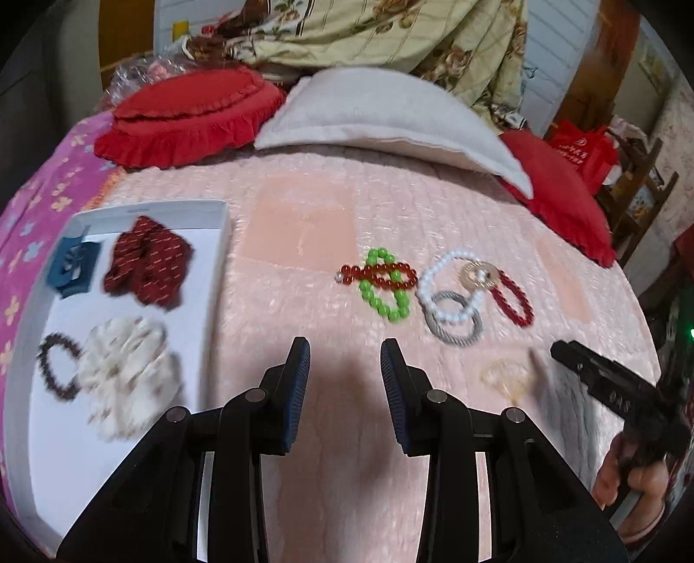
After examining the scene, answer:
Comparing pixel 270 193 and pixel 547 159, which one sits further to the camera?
pixel 547 159

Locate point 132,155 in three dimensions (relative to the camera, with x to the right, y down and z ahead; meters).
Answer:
(-0.299, -0.177, 0.252)

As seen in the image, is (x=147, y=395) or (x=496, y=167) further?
(x=496, y=167)

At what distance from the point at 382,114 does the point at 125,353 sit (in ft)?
1.25

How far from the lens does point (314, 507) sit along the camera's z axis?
0.12m

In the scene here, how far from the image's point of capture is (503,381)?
0.20 metres

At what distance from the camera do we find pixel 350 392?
0.582 ft

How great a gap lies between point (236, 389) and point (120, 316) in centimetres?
12.2

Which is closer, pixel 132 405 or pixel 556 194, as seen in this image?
pixel 132 405

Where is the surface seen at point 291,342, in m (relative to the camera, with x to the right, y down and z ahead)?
(-0.041, 0.045, 0.190)

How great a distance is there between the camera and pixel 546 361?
8.74 inches

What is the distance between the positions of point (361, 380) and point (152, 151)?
0.38 metres

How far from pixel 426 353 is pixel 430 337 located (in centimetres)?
1.6

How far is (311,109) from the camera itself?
307 millimetres

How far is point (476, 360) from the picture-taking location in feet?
0.69

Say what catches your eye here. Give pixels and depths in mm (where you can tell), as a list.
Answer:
- white pillow [381,112]: 308 mm
- grey cord ring [455,323]
- cream scrunchie [127,372]: 119 mm
- dark red scrunchie [147,266]: 165 mm
- dark bead bracelet [58,365]
- white tray [216,268]: 191 mm

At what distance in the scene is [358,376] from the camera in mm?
185

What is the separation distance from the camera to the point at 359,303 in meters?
0.22
